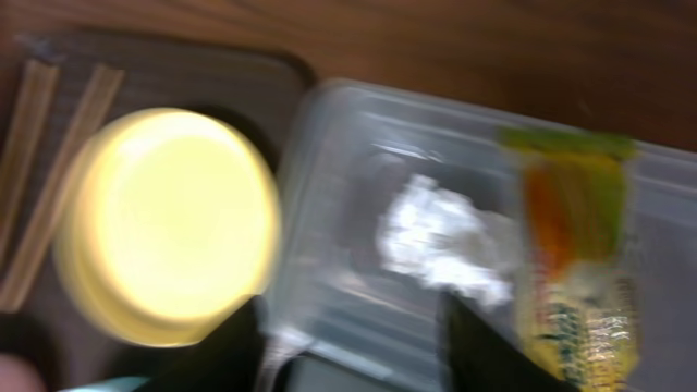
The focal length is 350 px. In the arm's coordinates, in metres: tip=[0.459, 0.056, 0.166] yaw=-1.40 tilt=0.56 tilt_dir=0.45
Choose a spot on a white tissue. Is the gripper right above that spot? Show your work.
White tissue: pixel (449, 244)
Where the gripper would land: (384, 266)
Offset right in the image: about 0.042 m
Offset up in the image: about 0.018 m
Image right, in the arm's axes = (cos(yaw), sin(yaw)) = (cos(-1.40), sin(-1.40)) = (0.170, -0.985)
Image up, in the arm's axes = (-sin(yaw), cos(yaw)) = (0.985, 0.170)
Move = offset right * image right + offset up * image up = 0.042 * (0.170, -0.985) + 0.018 * (0.985, 0.170) = (0.025, -0.038) m
Target = tip + move = (0.459, 0.056) + (0.025, -0.038) = (0.484, 0.018) m
Length of the move = sqrt(0.025^2 + (-0.038)^2) = 0.045 m
Lined up (within 0.02 m)? 0.045 >= 0.02, so no
